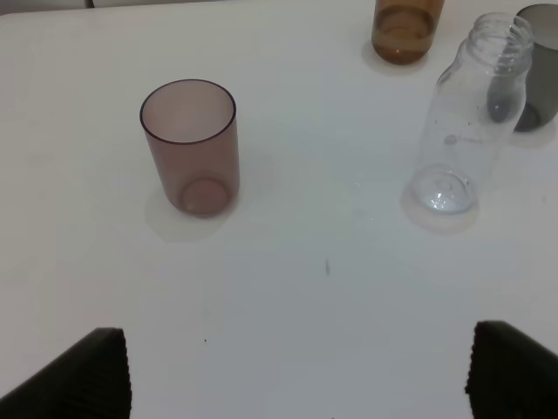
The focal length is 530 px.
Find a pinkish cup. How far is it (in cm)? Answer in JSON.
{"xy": [192, 146], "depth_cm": 38.7}
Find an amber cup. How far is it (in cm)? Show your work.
Location: (404, 27)
Edge pixels: (371, 32), (434, 32)
Size in the image = 434 - 371 = 63 px
Actual size ≈ 6.5 cm
Depth = focal length * actual size / size in the image = 530 * 6.5 / 63 = 54.7 cm
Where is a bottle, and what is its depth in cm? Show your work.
Location: (467, 131)
Edge pixels: (429, 107), (510, 135)
Size in the image = sqrt((510 - 429)^2 + (135 - 107)^2) = 86 px
Actual size ≈ 6.3 cm
Depth = focal length * actual size / size in the image = 530 * 6.3 / 86 = 38.8 cm
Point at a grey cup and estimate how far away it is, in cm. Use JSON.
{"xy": [539, 65], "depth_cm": 45.6}
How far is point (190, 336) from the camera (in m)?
0.390
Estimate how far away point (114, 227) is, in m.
0.454
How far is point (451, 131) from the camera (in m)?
0.418
